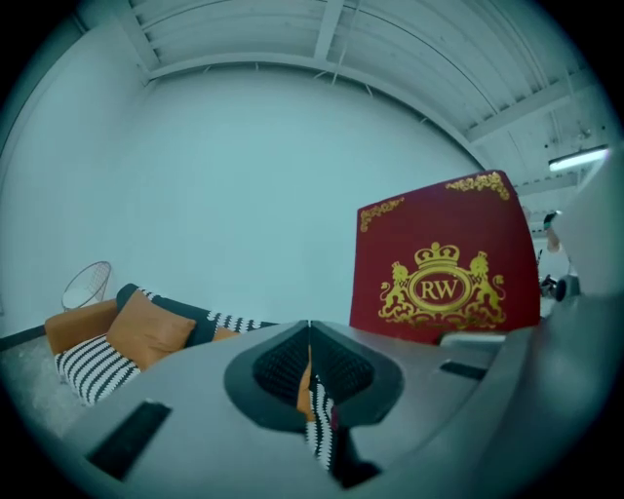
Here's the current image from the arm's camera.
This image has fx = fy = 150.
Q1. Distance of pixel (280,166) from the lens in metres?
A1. 0.806

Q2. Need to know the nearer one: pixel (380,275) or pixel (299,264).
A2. pixel (380,275)

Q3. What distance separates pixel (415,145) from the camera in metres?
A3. 1.019

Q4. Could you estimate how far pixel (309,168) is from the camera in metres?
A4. 0.838

